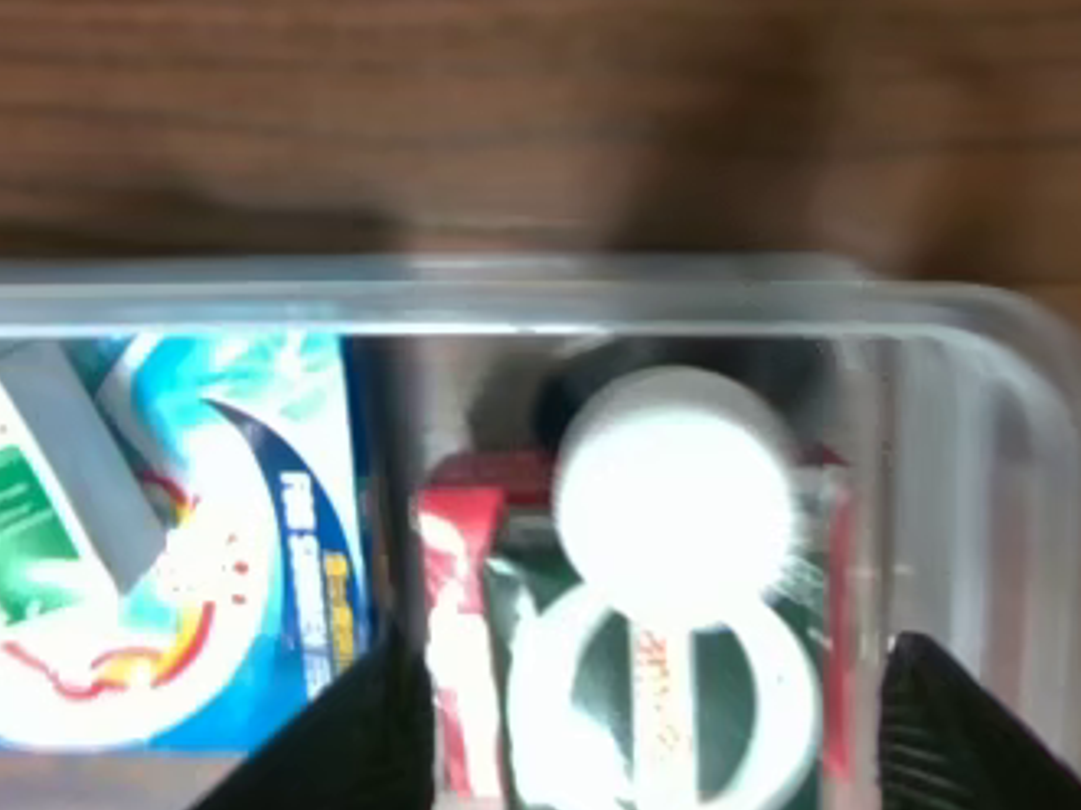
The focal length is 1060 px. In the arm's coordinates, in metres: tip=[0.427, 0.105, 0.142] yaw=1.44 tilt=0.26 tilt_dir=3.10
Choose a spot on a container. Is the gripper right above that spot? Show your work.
Container: at (961, 413)
Spot straight below the gripper: (667, 507)
Gap right in the picture ≈ 0.067 m
Gap up in the picture ≈ -0.011 m, ignoring height (the point only appears above the landing spot because of the viewpoint)
Picture right, in the arm's axes = (cos(yaw), sin(yaw)) = (cos(1.44), sin(1.44)) = (0.130, 0.991)
Picture up, in the arm's axes = (-sin(yaw), cos(yaw)) = (-0.991, 0.130)
Move = gap right × picture right + gap up × picture up = 0.067 × (0.130, 0.991) + (-0.011) × (-0.991, 0.130) = (0.020, 0.065) m
Target = tip + move = (0.427, 0.105) + (0.020, 0.065) = (0.447, 0.170) m
Length of the move = √(0.020² + 0.065²) = 0.068 m
Lined up (within 0.02 m)? 0.068 ≥ 0.02, so no
